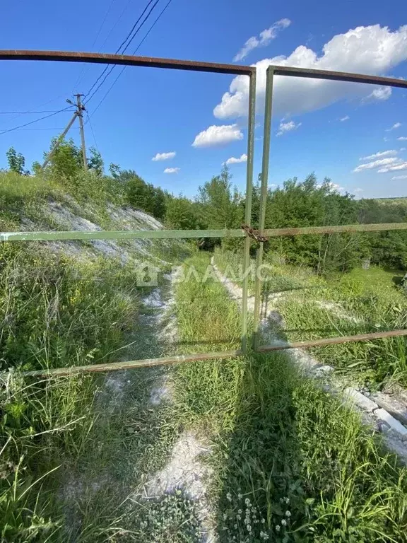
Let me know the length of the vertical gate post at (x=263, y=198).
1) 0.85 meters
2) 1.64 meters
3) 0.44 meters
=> 2) 1.64 meters
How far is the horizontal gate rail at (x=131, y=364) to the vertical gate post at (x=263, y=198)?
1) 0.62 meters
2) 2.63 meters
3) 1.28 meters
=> 3) 1.28 meters
